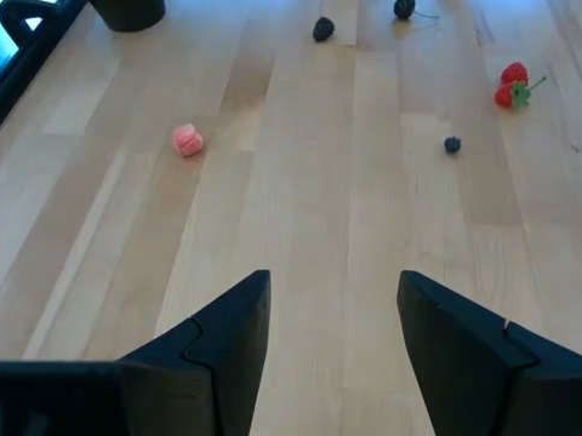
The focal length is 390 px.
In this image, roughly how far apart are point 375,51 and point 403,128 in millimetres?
128

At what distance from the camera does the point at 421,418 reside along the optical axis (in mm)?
247

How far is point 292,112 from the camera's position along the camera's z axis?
0.412 metres

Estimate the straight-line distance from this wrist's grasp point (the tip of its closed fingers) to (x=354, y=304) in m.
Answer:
0.192

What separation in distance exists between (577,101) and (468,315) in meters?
0.424

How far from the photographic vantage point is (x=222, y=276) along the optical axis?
0.315 metres

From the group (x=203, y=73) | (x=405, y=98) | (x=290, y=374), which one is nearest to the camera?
(x=290, y=374)

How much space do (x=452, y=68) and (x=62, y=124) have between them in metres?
0.432

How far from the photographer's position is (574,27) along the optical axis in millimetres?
451

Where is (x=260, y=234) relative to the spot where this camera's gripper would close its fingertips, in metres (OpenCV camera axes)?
(-0.039, -0.006, 0.225)

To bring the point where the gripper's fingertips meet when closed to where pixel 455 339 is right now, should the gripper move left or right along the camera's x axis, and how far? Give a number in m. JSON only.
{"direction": "right", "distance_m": 0.018}

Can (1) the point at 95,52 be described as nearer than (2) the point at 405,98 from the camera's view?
No

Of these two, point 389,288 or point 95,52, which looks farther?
point 95,52

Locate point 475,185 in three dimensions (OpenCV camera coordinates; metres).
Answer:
(0.163, -0.028, 0.341)

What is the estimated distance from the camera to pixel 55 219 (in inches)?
14.18

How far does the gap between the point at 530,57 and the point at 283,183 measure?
31.8 cm

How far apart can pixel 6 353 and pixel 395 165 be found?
1.149ft

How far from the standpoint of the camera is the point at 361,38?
47.3 centimetres

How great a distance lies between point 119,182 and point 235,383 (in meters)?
0.350

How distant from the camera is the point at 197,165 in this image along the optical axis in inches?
15.05

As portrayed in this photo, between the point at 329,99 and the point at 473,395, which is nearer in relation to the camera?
the point at 473,395

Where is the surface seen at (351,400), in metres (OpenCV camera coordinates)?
(0.040, 0.121, 0.257)

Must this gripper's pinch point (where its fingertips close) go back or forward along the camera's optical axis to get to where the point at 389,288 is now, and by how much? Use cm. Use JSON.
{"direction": "forward", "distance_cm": 18.8}

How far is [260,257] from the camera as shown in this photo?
0.321m

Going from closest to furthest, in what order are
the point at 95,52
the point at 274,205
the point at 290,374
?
the point at 290,374 → the point at 274,205 → the point at 95,52

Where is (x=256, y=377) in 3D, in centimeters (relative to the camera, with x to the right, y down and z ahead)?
(-0.8, 3.6, 8.9)

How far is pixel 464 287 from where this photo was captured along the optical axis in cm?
29.2
